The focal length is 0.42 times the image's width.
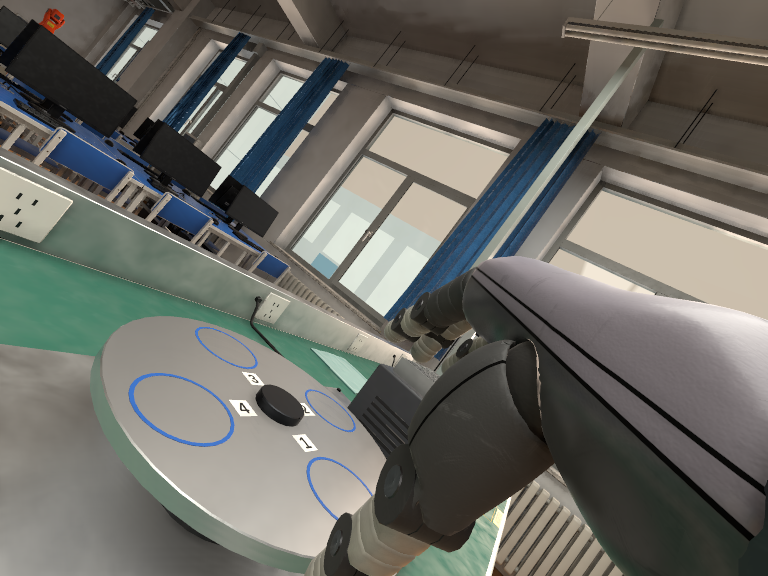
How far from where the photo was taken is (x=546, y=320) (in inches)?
2.85

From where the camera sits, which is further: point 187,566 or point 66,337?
point 66,337

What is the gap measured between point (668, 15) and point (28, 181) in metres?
3.22

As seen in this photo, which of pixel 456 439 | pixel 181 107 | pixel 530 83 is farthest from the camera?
pixel 181 107

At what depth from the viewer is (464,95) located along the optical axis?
3.48m

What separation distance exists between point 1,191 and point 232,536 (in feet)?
1.75

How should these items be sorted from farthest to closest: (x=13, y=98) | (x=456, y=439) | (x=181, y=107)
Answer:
1. (x=181, y=107)
2. (x=13, y=98)
3. (x=456, y=439)

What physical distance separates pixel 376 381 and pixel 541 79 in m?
3.97

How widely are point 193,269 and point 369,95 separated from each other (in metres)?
4.34

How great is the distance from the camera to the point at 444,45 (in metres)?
3.87

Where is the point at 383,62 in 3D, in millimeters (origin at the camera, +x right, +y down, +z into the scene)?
(-6, -2904, 4394)

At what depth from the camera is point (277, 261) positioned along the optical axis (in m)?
3.13

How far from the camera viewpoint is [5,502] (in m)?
0.20

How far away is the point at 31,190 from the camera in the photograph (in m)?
0.45

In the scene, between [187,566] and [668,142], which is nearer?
[187,566]

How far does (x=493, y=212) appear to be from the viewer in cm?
290.7

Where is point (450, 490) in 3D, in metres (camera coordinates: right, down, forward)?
(0.015, 0.046, 0.077)

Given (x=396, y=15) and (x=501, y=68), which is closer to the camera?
(x=501, y=68)

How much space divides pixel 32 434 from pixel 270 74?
6579mm

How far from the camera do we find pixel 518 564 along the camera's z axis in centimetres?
225.9

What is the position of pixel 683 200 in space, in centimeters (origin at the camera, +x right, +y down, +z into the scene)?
(234.5, -68.5, 267.1)

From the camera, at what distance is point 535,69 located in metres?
3.38

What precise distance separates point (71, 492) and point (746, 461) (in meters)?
0.34
